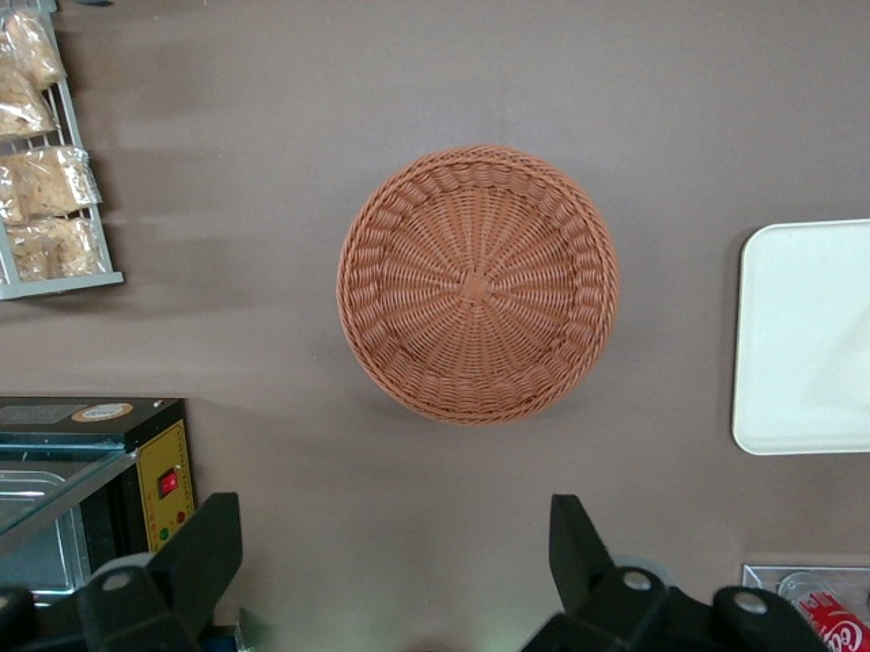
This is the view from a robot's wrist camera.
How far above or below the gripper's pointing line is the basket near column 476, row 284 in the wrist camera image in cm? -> Up: 3.5 centimetres.
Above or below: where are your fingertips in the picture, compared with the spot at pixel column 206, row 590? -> Above.
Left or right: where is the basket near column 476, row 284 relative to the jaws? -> Right.
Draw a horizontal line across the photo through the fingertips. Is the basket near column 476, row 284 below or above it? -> Above.
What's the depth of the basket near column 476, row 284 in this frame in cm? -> 58.9 centimetres.
